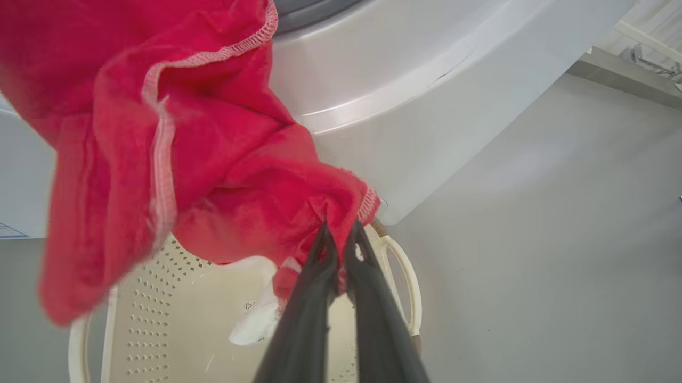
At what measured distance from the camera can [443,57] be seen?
0.632ft

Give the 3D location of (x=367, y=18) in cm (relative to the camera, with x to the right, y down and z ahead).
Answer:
(1.8, -12.9, 17.6)

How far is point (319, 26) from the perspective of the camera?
17.5 cm

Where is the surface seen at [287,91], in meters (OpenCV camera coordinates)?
(-0.044, -0.093, 0.212)

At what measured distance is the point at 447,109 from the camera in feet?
0.793

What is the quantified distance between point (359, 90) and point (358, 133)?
0.135 ft

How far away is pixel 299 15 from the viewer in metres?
0.166

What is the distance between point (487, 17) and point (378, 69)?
0.082 m

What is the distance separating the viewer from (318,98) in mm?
222

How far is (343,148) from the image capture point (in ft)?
0.838

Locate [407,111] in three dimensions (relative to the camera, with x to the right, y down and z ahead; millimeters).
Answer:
(61, -85, 235)

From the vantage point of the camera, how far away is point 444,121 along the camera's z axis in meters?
0.252

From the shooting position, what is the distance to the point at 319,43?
0.185 meters

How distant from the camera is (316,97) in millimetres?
221

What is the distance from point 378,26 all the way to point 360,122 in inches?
3.02

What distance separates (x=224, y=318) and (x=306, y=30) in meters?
0.363
